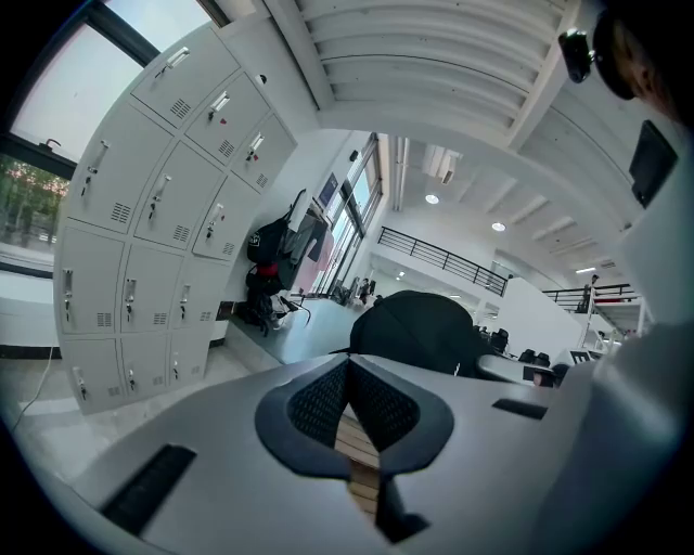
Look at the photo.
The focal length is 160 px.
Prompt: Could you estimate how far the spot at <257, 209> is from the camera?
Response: Maybe 91.7 centimeters.

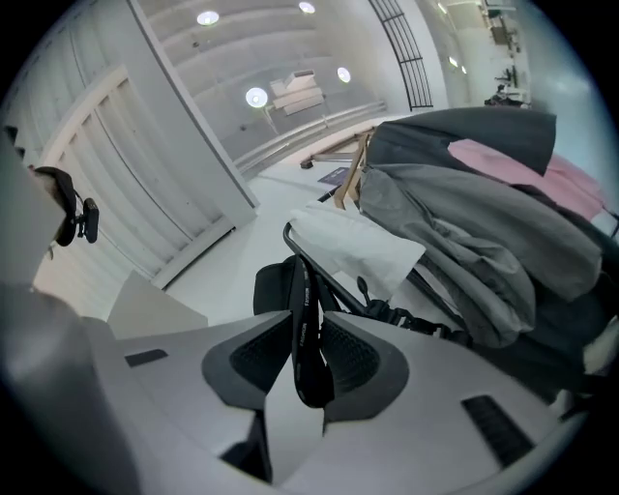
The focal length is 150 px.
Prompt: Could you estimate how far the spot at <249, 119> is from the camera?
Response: Maybe 287.7 centimeters.

